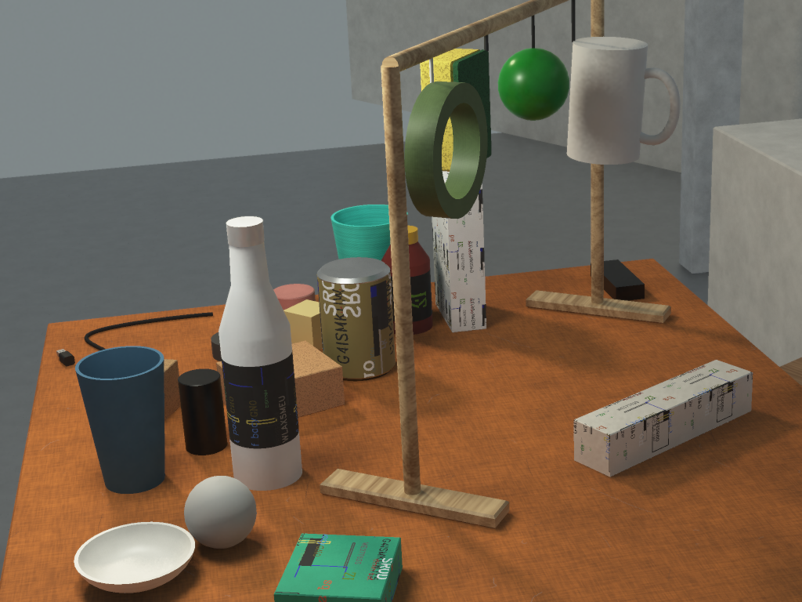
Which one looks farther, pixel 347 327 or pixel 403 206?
pixel 347 327

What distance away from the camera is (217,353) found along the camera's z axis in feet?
4.689

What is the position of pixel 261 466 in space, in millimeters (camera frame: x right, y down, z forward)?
(-119, 141, 1145)

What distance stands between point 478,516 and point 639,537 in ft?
0.415

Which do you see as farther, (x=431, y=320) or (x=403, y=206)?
(x=431, y=320)

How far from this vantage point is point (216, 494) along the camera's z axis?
1.040 metres

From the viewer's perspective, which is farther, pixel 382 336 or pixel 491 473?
pixel 382 336

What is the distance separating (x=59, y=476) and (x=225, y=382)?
0.618 feet

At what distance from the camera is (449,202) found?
1.057 m

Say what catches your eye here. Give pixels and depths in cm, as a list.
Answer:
- cup (126, 415): 112.6 cm

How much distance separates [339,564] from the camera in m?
0.981

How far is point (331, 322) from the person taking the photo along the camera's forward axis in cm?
134.6

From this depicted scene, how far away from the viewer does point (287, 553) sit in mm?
1054

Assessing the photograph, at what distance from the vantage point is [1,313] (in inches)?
162.50

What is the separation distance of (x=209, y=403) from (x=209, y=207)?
3993 millimetres

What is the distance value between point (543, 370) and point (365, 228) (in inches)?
10.31

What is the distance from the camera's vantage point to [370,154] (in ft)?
19.022

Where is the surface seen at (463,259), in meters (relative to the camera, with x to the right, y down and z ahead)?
(0.067, -0.045, 1.447)
